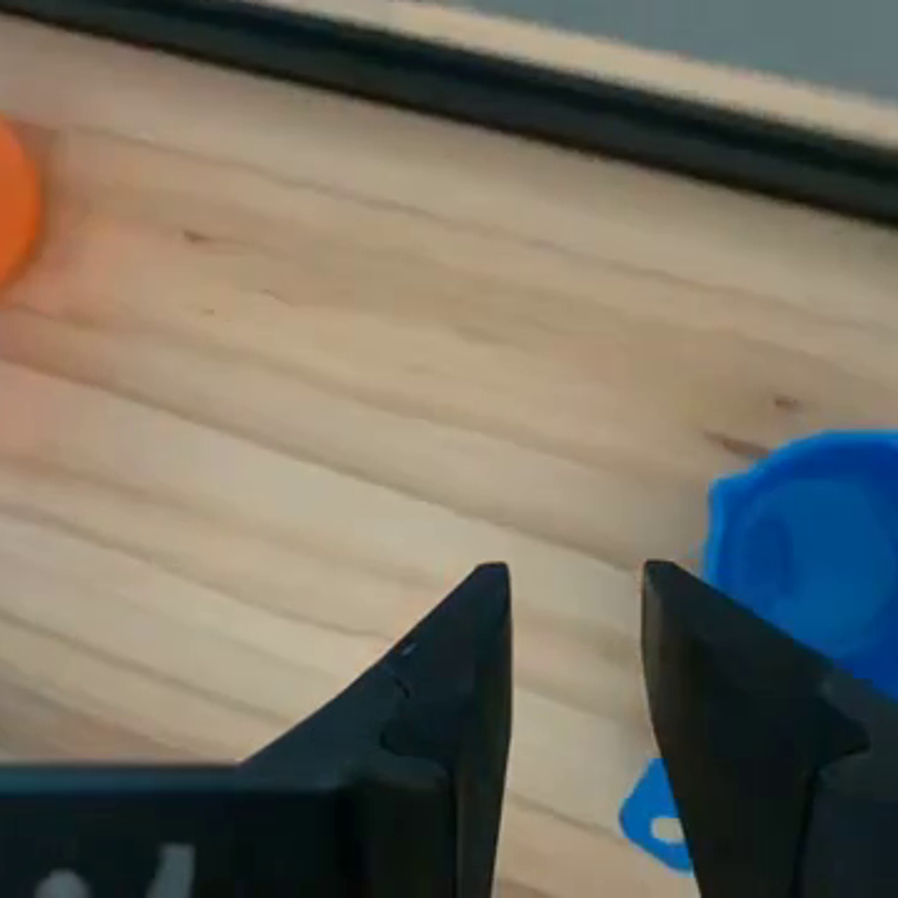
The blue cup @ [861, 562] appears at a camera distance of 27 cm.
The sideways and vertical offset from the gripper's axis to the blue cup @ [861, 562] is 11 cm to the right and 7 cm down.
